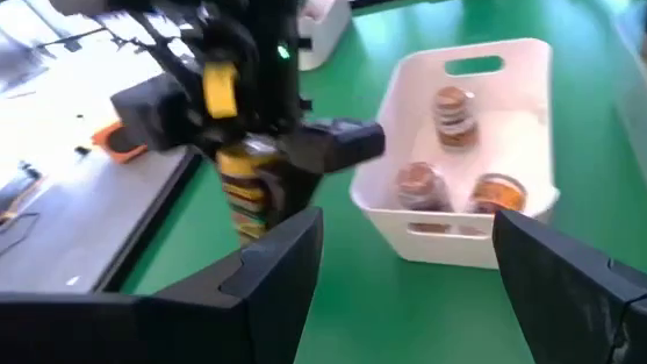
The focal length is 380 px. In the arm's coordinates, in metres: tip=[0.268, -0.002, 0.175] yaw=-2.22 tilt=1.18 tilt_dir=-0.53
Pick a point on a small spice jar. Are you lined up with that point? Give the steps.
Small spice jar: pixel (457, 126)
Going straight down, the gripper lands: below the image
Offset right in the image ≈ 0.027 m
Offset up in the image ≈ 0.213 m
Image right, in the arm's axes = (cos(yaw), sin(yaw)) = (cos(-2.22), sin(-2.22)) = (-0.605, -0.797)
Image up, in the arm's axes = (-sin(yaw), cos(yaw)) = (0.797, -0.605)
Move = offset right · image right + offset up · image up = 0.027 · (-0.605, -0.797) + 0.213 · (0.797, -0.605) = (0.153, -0.150) m
Target = tip + move = (0.268, -0.002) + (0.153, -0.150) = (0.421, -0.152) m
Length of the move = √(0.153² + (-0.150)²) = 0.214 m
Lined up (within 0.02 m)? 0.214 ≥ 0.02, so no
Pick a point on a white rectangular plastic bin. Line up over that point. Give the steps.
White rectangular plastic bin: pixel (511, 90)
Going straight down, the gripper lands: below the image
Offset right in the image ≈ 0.088 m
Offset up in the image ≈ 0.255 m
Image right, in the arm's axes = (cos(yaw), sin(yaw)) = (cos(-2.22), sin(-2.22)) = (-0.605, -0.797)
Image up, in the arm's axes = (-sin(yaw), cos(yaw)) = (0.797, -0.605)
Move = offset right · image right + offset up · image up = 0.088 · (-0.605, -0.797) + 0.255 · (0.797, -0.605) = (0.150, -0.224) m
Target = tip + move = (0.268, -0.002) + (0.150, -0.224) = (0.418, -0.226) m
Length of the move = √(0.150² + (-0.224)²) = 0.270 m
Lined up before the move (within 0.02 m)? 0.270 ≥ 0.02, so no
